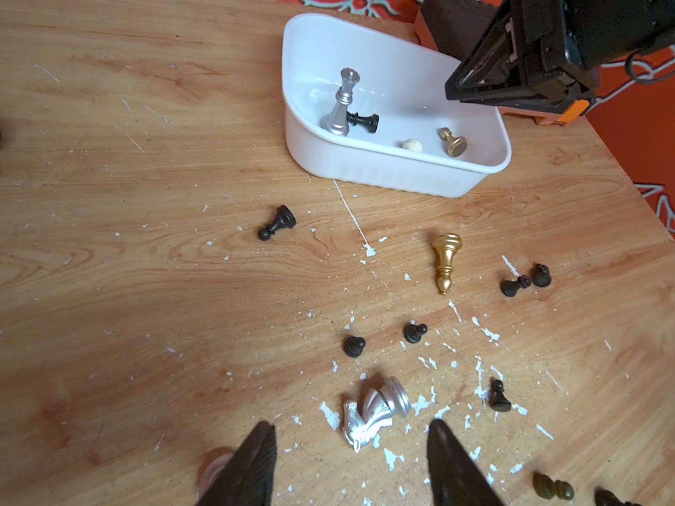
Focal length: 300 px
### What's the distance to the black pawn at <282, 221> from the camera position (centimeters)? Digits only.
26.0

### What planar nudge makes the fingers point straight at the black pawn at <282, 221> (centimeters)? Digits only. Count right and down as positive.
[-5.7, 0.0]

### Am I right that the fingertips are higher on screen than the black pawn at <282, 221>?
no

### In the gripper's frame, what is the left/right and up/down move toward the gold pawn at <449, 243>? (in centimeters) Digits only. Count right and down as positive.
[9.7, 3.2]

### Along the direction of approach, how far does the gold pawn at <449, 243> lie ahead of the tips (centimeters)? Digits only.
21.2

